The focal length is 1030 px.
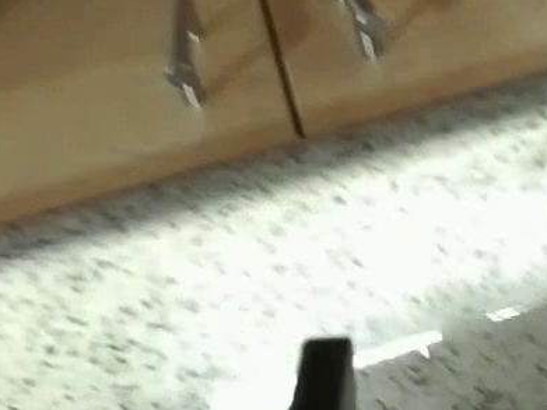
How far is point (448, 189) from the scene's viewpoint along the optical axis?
1.088 feet

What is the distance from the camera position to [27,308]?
1.113 feet

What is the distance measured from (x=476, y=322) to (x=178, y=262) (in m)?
0.104

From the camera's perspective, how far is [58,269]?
336 millimetres

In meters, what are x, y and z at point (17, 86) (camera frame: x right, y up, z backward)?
(-0.170, 0.080, -0.749)

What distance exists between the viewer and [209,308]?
342 mm

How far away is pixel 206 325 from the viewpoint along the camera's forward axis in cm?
34.4

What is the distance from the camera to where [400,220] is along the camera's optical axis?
33.5cm

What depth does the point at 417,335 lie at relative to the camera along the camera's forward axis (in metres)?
0.351

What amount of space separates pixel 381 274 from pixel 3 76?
0.509m

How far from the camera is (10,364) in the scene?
13.63 inches

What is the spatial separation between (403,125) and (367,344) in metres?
0.077

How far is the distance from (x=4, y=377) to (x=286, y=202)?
0.107 m

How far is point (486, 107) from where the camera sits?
1.082 ft

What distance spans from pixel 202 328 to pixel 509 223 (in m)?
0.108

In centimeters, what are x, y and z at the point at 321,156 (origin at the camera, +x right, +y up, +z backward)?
(1.6, 1.6, -33.0)

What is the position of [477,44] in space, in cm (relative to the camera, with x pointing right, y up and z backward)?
(11.0, 8.7, -55.1)

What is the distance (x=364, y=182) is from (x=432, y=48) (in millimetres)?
256
